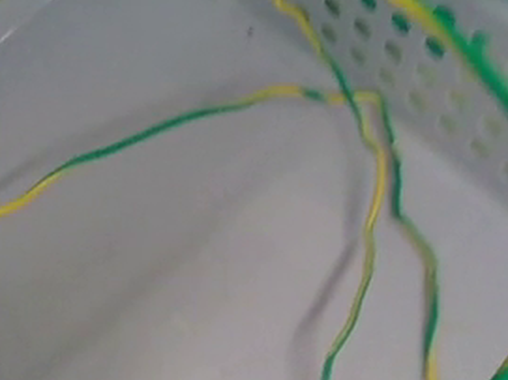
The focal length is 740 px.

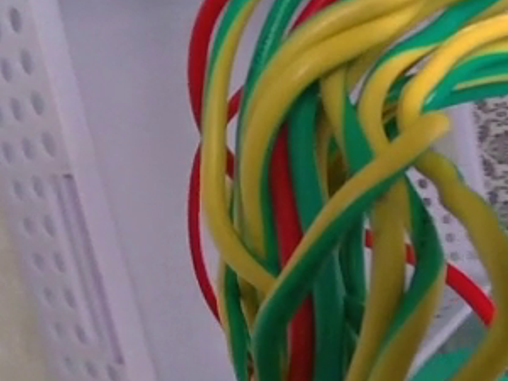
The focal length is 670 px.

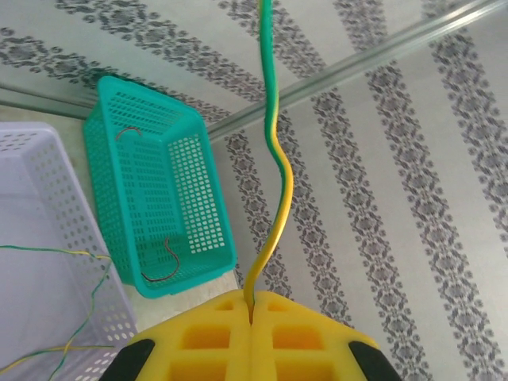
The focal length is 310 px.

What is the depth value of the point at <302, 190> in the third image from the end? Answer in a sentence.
That's 0.294 m.
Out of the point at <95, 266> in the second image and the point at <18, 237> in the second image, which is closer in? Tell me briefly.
Looks like the point at <95, 266> in the second image.
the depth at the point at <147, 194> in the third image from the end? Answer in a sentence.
That's 0.297 m.
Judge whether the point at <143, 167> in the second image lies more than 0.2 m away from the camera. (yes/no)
Yes.
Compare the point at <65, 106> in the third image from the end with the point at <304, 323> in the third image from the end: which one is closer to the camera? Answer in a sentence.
That's the point at <304, 323> in the third image from the end.
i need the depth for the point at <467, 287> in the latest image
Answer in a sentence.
It's about 0.633 m away.
